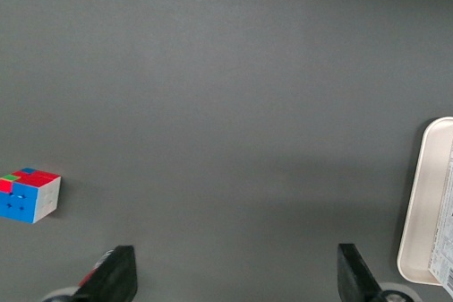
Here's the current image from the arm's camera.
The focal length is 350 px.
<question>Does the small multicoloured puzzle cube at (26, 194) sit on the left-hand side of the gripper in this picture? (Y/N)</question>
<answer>Y</answer>
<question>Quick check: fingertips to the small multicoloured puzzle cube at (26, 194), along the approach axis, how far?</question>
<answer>Approximately 312 millimeters.</answer>
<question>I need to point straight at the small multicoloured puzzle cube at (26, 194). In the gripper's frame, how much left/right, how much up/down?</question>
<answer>313 millimeters to the left, 84 millimeters down.</answer>
